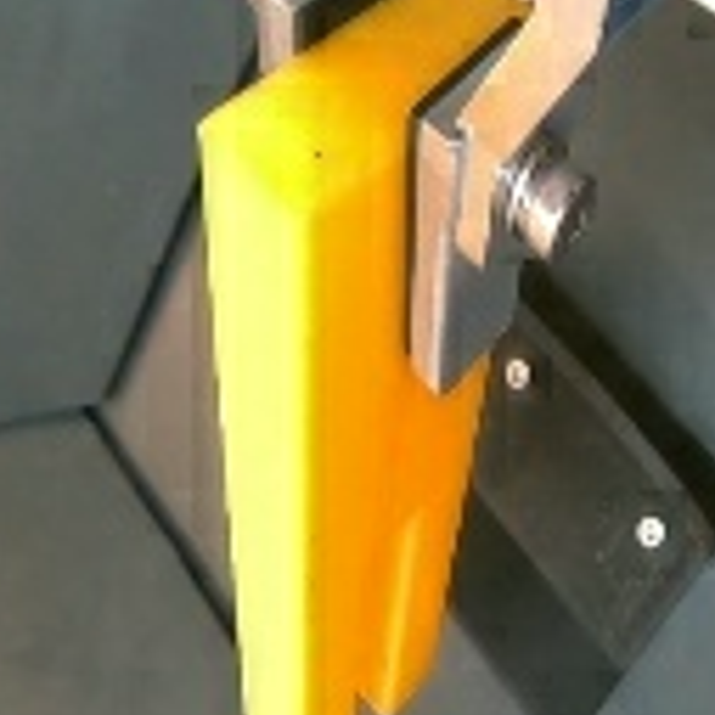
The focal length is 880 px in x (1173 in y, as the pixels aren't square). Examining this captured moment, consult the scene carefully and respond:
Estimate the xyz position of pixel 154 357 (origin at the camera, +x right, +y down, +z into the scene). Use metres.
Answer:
(-0.117, 0.001, 0.509)

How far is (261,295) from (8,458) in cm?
44.8

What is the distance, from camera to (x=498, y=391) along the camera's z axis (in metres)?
0.399

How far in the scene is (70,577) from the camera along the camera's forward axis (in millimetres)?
492

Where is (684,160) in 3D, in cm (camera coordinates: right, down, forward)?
(13.3, -6.0, 36.2)

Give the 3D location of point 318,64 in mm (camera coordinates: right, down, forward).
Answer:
(-5, -30, 122)

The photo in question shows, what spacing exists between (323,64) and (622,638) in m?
0.304

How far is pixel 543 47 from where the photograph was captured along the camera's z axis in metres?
0.108

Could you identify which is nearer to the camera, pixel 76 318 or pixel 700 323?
pixel 700 323

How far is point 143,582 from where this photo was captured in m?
0.492

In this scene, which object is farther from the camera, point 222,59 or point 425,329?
point 222,59

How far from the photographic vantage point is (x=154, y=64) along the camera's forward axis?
45.4 centimetres

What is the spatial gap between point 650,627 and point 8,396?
36.9 centimetres

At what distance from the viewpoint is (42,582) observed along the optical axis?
0.490 meters

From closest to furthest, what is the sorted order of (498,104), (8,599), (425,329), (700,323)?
(498,104) → (425,329) → (700,323) → (8,599)

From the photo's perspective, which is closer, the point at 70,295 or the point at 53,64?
the point at 53,64

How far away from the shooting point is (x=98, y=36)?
446 millimetres

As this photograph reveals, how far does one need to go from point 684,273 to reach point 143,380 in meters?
0.302

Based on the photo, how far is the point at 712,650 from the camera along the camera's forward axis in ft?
1.187

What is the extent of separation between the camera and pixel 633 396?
0.348 m

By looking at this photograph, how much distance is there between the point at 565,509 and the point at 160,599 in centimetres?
23.3

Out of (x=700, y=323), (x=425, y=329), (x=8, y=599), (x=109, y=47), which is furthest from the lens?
(x=8, y=599)
